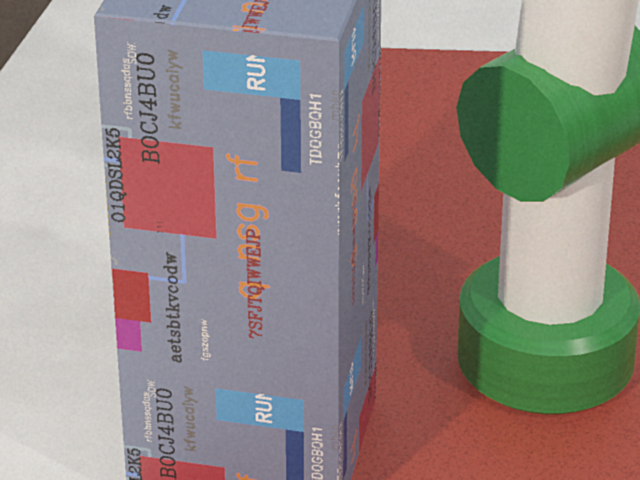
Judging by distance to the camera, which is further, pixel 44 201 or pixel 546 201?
pixel 44 201

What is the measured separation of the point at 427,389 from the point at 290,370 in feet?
0.362

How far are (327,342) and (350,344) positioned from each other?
1.02 inches

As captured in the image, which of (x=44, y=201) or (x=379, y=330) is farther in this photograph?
(x=44, y=201)

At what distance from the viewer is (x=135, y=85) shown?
70.3cm

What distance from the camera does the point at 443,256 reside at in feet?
3.033

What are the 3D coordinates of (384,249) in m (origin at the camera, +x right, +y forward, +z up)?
(0.027, 0.929, -0.004)

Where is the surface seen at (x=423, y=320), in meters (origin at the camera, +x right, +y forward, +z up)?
(0.041, 0.888, -0.032)

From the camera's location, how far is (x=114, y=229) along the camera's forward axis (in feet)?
2.418

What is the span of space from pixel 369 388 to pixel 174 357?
95mm

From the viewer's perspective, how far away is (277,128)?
70.1 centimetres

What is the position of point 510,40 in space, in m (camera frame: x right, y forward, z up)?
(0.093, 1.080, 0.097)

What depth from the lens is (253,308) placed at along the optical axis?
2.438 ft

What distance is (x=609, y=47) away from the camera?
2.495ft

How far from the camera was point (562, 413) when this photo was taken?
2.744 ft

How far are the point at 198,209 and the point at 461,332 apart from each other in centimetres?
16.0

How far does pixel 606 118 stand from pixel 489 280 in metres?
0.102

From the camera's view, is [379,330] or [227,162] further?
[379,330]

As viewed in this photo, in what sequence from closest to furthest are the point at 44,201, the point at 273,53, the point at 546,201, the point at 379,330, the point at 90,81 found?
the point at 273,53 → the point at 546,201 → the point at 379,330 → the point at 44,201 → the point at 90,81

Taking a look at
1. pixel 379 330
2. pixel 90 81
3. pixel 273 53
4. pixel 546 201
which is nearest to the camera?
pixel 273 53

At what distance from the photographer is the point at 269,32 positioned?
682mm

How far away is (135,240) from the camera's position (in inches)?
29.04
